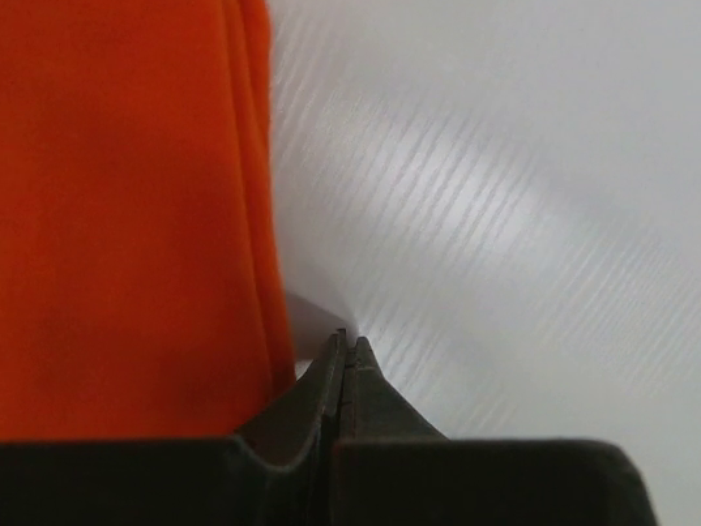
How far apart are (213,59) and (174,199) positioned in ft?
0.108

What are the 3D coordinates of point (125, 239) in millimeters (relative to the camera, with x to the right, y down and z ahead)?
(-54, -6, 125)

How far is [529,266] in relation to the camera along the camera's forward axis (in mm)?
163

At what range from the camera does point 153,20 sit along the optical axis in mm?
113

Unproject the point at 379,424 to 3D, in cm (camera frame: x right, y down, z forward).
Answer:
(0.4, 2.6, 8.2)

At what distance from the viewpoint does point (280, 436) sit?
0.255ft

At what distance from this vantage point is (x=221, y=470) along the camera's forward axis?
3.7cm

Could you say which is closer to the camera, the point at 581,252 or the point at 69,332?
the point at 69,332

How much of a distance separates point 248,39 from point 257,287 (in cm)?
6.0

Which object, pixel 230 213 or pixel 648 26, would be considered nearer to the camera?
pixel 230 213

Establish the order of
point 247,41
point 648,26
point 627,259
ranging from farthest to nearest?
point 627,259, point 648,26, point 247,41

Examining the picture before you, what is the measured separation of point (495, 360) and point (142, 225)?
0.385 ft

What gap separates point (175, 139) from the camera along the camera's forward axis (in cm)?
12.0

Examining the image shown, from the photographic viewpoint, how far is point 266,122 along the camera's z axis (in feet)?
0.421

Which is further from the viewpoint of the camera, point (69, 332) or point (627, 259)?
point (627, 259)

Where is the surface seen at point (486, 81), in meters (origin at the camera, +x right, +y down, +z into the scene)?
(0.037, -0.050, 0.142)

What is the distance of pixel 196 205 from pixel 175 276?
0.019 meters

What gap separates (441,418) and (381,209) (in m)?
0.078

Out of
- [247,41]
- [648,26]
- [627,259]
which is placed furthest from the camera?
[627,259]

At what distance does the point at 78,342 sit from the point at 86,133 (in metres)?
0.051

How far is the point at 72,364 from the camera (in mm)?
131

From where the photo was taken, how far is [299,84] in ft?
0.431

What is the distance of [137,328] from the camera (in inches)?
5.13
